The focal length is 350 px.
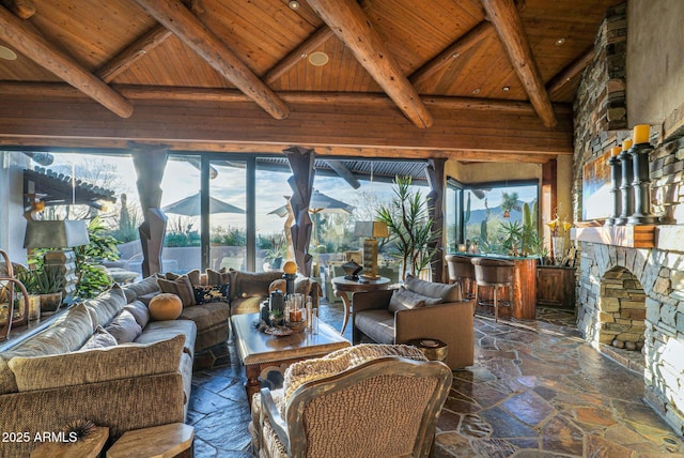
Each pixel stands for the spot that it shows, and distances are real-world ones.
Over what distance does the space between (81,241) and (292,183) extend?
3.18 meters

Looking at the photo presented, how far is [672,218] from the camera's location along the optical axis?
3029mm

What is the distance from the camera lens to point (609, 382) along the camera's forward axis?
3385mm

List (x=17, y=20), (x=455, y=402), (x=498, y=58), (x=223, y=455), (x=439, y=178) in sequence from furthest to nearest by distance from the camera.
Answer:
(x=439, y=178), (x=498, y=58), (x=17, y=20), (x=455, y=402), (x=223, y=455)

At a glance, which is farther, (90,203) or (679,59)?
(90,203)

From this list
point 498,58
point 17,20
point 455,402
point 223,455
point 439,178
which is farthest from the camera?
point 439,178

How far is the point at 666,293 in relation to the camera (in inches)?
113

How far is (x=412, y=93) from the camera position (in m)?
5.15

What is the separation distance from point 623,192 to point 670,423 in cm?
204

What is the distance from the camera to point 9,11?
11.7ft

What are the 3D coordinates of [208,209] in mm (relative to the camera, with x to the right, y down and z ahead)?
(-2320, -345, 6129)

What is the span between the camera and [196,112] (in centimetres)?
545

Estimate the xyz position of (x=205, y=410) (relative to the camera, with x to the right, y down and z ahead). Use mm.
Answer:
(-1111, 1477, 2867)

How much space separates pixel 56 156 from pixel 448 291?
6467 mm

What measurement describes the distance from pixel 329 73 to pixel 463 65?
200 cm

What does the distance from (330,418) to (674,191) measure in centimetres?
351

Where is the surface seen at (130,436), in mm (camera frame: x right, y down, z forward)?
(-966, 946, 1608)

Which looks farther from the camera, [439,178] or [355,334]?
[439,178]

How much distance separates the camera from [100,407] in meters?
1.65

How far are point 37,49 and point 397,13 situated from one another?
411 cm

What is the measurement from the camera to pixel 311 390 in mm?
1215

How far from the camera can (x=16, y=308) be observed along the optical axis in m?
2.77

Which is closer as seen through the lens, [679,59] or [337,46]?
[679,59]
